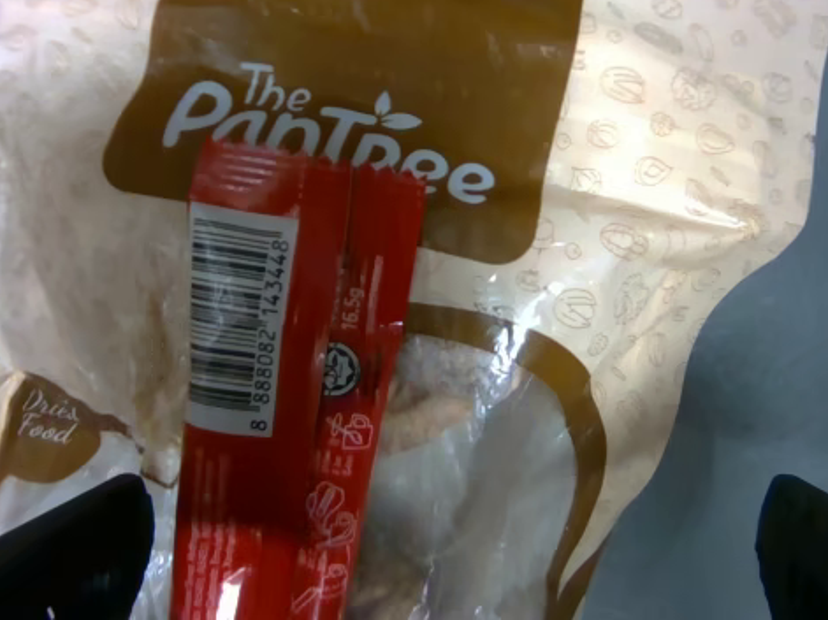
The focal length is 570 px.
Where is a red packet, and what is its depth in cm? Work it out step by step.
Position in the image: (271, 197)
Opposite edges: (192, 380), (318, 392)
Span in pixels = sqrt((318 - 192)^2 + (392 - 380)^2) = 127 px
Actual span ≈ 1.8 cm
Distance = focal length * actual span / span in pixels = 570 * 1.8 / 127 = 8.1 cm
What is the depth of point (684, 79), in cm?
9.4
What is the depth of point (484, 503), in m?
0.097
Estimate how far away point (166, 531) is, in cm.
9.8
